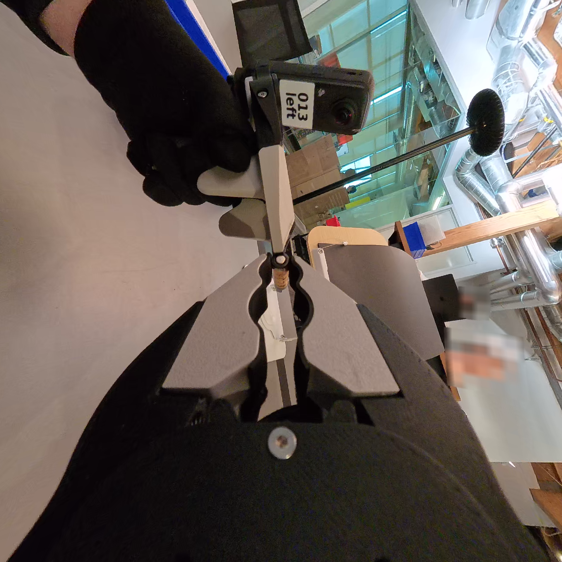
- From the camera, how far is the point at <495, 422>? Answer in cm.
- Approximately 349.5 centimeters
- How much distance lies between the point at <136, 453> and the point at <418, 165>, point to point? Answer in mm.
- Approximately 5956 millimeters
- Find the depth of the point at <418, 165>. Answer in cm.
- Approximately 474.7 centimeters
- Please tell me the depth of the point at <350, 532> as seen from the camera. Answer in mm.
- Approximately 39 millimeters
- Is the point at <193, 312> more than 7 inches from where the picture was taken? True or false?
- False
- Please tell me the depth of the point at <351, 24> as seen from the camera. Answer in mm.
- Approximately 4081 millimeters
